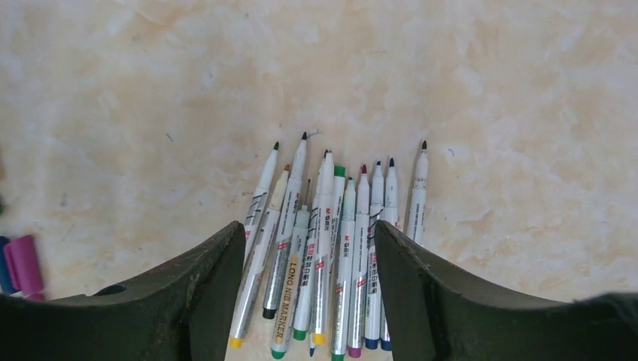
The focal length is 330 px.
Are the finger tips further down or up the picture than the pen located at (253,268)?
up
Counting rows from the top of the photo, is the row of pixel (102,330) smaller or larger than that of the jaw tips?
larger
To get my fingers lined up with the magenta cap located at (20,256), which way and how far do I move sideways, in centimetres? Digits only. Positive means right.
-21
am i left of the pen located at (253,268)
no
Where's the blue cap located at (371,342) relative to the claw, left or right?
right
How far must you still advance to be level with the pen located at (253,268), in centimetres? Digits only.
2
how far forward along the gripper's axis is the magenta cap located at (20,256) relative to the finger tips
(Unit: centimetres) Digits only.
3
